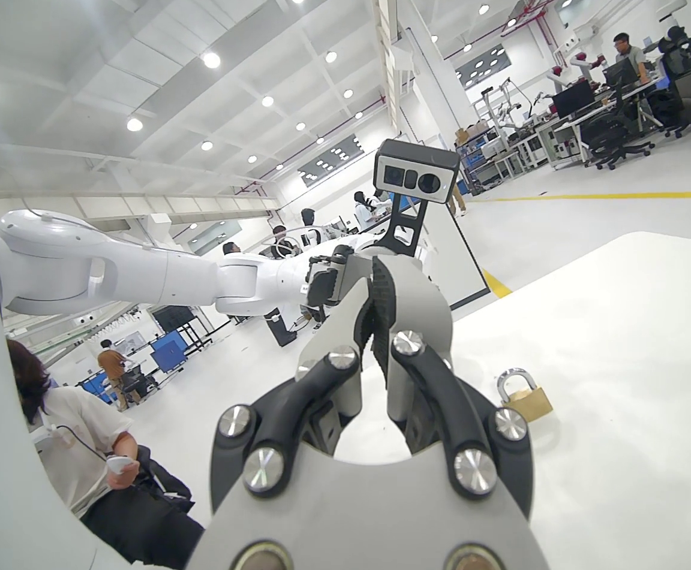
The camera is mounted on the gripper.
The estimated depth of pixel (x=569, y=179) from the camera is 3.29 m.
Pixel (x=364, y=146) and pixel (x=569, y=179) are 3.72 m apart.
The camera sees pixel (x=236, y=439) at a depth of 0.07 m.
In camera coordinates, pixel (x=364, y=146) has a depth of 5.73 m.
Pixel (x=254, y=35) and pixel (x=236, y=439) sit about 3.86 m from each other.
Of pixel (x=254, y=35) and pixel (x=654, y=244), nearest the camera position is pixel (x=654, y=244).
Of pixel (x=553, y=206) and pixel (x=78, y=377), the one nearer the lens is pixel (x=553, y=206).
